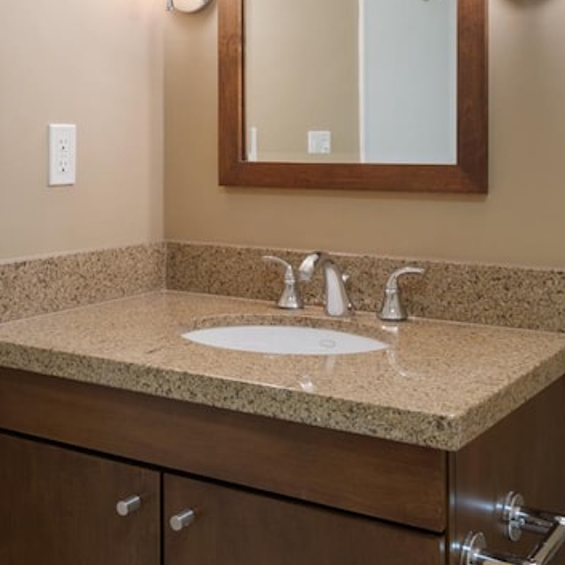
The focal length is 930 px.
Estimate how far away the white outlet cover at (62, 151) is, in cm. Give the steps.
Edge pixels: (62, 123), (62, 187)
True size ≈ 12.2 cm
Apparent size = 187 − 123 = 64 px
Distance = focal length × true size / apparent size = 930 × 12.2 / 64 = 177.3 cm
